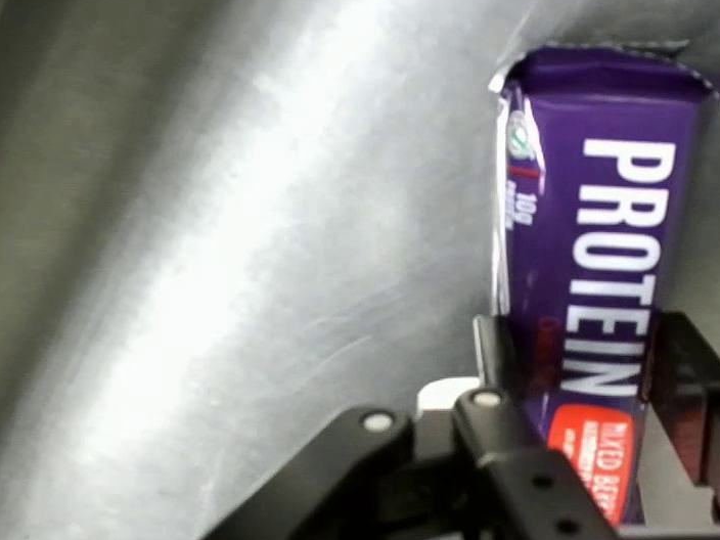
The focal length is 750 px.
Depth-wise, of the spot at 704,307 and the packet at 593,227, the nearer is the packet at 593,227.
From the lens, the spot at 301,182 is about 6.8 inches away.
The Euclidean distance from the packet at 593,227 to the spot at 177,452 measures 5.1 inches.
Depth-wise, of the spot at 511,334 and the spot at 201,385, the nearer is the spot at 511,334.
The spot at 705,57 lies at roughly 5.8 inches from the camera.
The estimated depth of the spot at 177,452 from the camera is 8.2 inches.
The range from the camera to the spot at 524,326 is 6.0 inches.
